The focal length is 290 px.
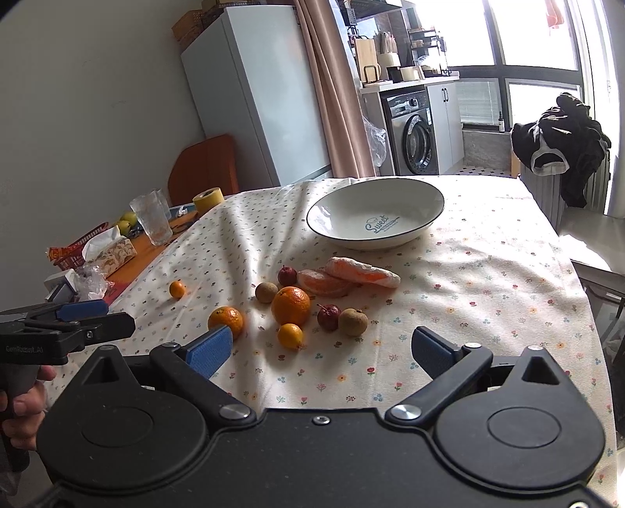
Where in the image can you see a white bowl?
(375, 213)

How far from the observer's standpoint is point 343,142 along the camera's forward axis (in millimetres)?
1331

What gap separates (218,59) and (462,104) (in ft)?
7.719

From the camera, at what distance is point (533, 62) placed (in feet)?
5.080

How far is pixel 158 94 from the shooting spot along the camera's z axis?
1.149 m

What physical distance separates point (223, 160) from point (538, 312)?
128.8 centimetres

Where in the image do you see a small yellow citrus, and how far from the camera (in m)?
(290, 336), 0.269 m

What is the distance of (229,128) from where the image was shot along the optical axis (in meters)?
1.222

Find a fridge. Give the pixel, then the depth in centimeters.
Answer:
[254,98], 101.5 centimeters

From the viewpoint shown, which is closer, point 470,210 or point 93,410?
point 93,410

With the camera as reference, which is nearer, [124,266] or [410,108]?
[124,266]

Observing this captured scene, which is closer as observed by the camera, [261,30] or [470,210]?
[470,210]

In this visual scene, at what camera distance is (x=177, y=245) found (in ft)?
1.848

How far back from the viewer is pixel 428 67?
6.807ft

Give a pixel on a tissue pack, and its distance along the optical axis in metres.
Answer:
[111,250], 0.572 metres

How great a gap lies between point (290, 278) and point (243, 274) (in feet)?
0.258

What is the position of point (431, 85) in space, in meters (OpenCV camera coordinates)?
(0.860, -1.341, 1.864)

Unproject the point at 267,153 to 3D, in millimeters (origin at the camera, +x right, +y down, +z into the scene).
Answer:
(-222, -434, 1142)

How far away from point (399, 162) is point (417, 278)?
1633 mm

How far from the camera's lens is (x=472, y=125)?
7.753 feet

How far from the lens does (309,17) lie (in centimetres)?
102.4
